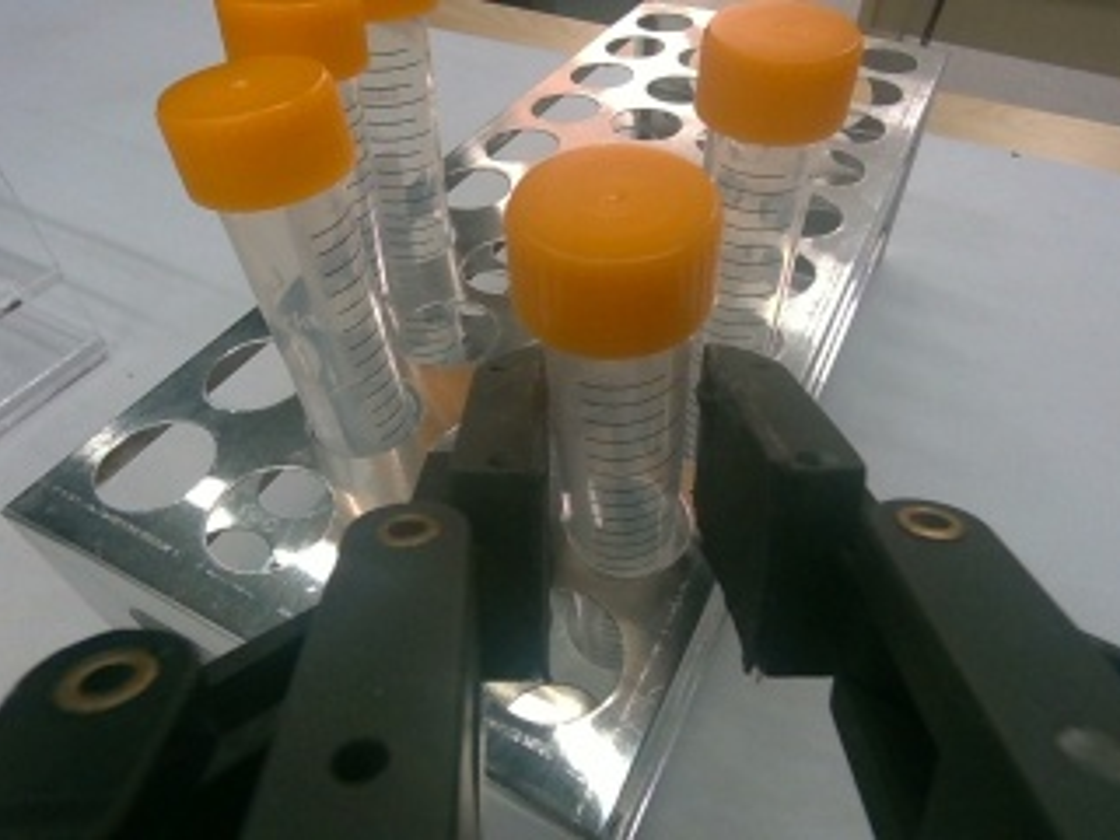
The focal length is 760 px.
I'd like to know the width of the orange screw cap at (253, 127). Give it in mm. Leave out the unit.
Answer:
20
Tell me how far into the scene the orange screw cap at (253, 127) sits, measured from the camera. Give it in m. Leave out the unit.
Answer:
0.086
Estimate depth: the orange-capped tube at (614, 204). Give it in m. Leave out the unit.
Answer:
0.064
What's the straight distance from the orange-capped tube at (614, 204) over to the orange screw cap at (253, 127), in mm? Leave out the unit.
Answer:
47
